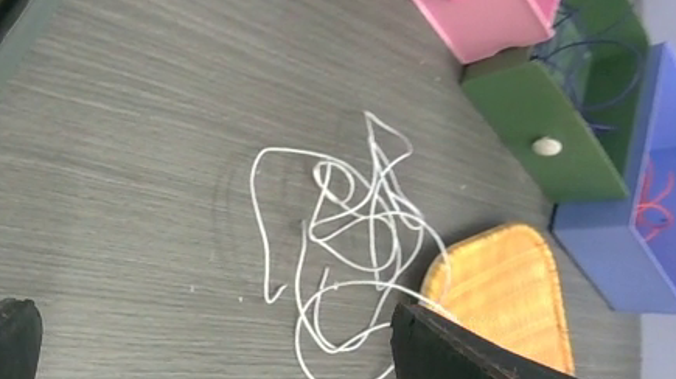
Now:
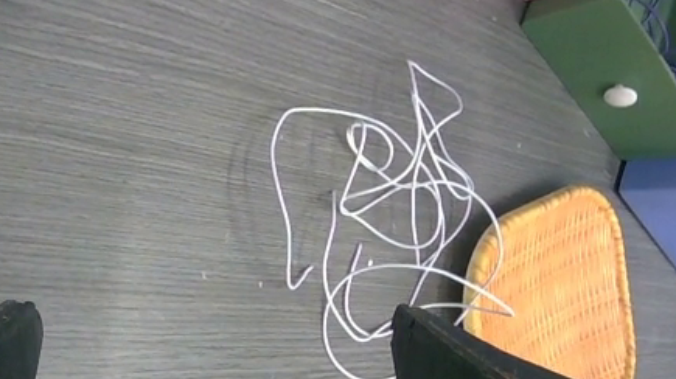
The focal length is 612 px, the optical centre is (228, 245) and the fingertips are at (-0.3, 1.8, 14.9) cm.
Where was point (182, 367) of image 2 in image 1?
[173, 369]
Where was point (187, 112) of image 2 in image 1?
[178, 148]
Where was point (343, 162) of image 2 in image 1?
[311, 195]
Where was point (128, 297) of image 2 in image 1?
[127, 304]
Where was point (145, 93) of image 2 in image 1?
[144, 131]
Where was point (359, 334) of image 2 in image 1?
[328, 347]
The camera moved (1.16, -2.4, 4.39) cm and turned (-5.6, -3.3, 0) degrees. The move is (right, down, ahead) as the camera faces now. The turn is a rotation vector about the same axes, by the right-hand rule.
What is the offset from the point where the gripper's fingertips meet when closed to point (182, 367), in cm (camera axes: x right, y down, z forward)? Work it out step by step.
Match in image 1: (173, 369)
Lens distortion: small
With the camera's turn undone = (173, 369) rotated by (5.6, 3.3, 0) degrees = (209, 307)
Shift in y = 307 - 367 = -60 px
Pixels from centre = 307 - 245 = 62 px
Depth = (focal length × move down - pixels from centre × move ahead) / shift = (612 × (-2.4) - 62 × 4.39) / (-60) = (-1468.8 - 272.18) / (-60) = -1740.98 / (-60) = 29.0 cm
Right of the camera = (x - centre x) × depth / focal length = (182 - 228) × 29.0 / 612 = -2.2 cm
Down from the camera = (y - centre y) × depth / focal length = (367 - 245) × 29.0 / 612 = 5.8 cm
Offset = (right, down, depth) - fingertips = (-2.2, 5.8, 29.0) - (-0.3, 1.8, 14.9) = (-1.9, 4.0, 14.1) cm
Is that point where the fingertips would close? no
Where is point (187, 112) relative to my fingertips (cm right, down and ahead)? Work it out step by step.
Match in image 1: (178, 148)
Lens distortion: small
With the camera's turn undone = (178, 148) rotated by (5.6, 3.3, 0) degrees = (213, 86)
Shift in x = 213 - 187 = 26 px
Pixels from centre = 213 - 228 = -15 px
Depth = (focal length × move right - pixels from centre × move ahead) / shift = (612 × 1.16 - (-15) × 4.39) / 26 = (709.92 - (-65.85)) / 26 = 775.77 / 26 = 29.8 cm
Right of the camera = (x - centre x) × depth / focal length = (187 - 228) × 29.8 / 612 = -2.0 cm
Down from the camera = (y - centre y) × depth / focal length = (112 - 245) × 29.8 / 612 = -6.5 cm
Offset = (right, down, depth) - fingertips = (-2.0, -6.5, 29.8) - (-0.3, 1.8, 14.9) = (-1.7, -8.3, 14.9) cm
Is that point where the fingertips would close? no
